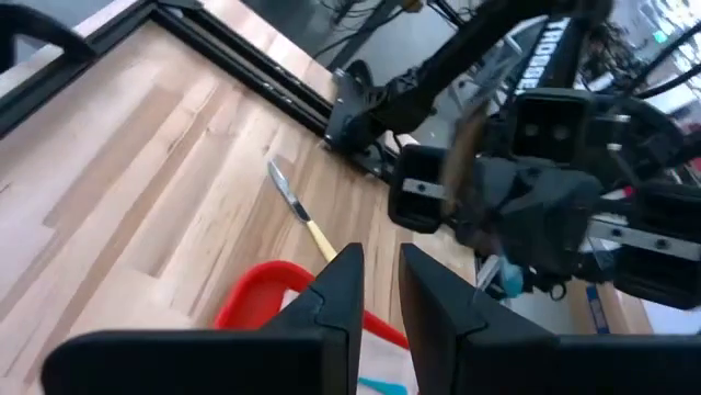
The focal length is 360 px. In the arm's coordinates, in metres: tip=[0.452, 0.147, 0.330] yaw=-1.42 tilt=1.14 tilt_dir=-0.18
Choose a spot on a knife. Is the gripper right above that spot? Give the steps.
Knife: pixel (297, 203)
Where the gripper would land: below the picture
Error right in the picture ≈ 0.105 m
Error up in the picture ≈ 0.272 m
Picture right, in the arm's axes = (cos(yaw), sin(yaw)) = (cos(-1.42), sin(-1.42)) = (0.150, -0.989)
Picture up, in the arm's axes = (-sin(yaw), cos(yaw)) = (0.989, 0.150)
Move = error right × picture right + error up × picture up = 0.105 × (0.150, -0.989) + 0.272 × (0.989, 0.150) = (0.285, -0.063) m
Goal = tip + move = (0.452, 0.147) + (0.285, -0.063) = (0.737, 0.084) m
Distance to move = √(0.285² + (-0.063)²) = 0.292 m
Lined up (within 0.02 m)? 0.292 ≥ 0.02, so no
